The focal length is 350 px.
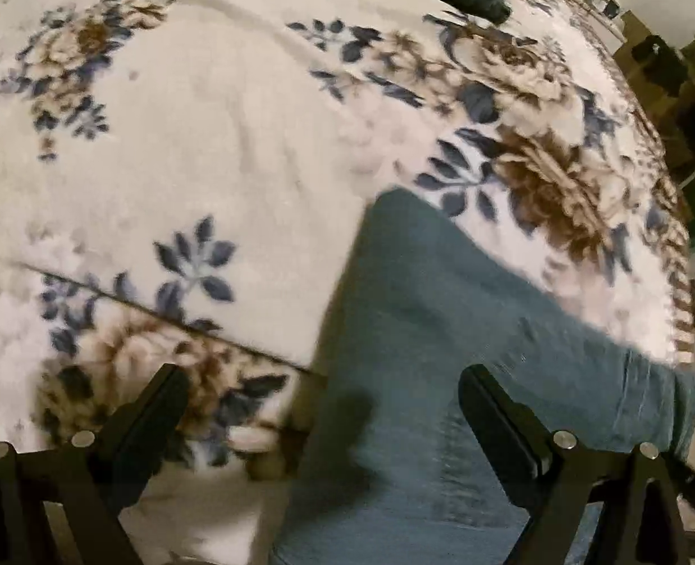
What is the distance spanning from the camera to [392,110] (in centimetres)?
22.4

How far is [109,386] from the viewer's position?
15.8 centimetres

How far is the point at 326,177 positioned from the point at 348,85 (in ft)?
0.27

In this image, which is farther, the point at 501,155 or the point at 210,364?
the point at 501,155

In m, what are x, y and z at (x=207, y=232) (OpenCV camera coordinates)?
(-0.077, -0.027, 0.179)

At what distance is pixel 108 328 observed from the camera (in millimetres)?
165

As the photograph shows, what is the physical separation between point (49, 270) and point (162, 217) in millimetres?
90

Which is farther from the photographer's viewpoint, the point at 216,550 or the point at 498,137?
the point at 498,137

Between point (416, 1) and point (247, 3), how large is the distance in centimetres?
18.6

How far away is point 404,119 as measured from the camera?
0.23 metres

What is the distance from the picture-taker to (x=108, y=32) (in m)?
0.18

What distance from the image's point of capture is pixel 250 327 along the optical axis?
18.0 cm

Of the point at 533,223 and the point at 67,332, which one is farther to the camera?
the point at 533,223

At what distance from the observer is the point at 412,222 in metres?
0.20

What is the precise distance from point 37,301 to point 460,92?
0.36 metres

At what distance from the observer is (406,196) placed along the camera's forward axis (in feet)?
0.68

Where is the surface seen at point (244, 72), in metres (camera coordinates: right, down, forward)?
(-0.071, -0.148, 0.202)

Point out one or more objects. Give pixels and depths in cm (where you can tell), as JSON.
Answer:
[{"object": "jeans", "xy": [408, 391]}, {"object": "bed", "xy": [206, 139], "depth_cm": 18.5}]
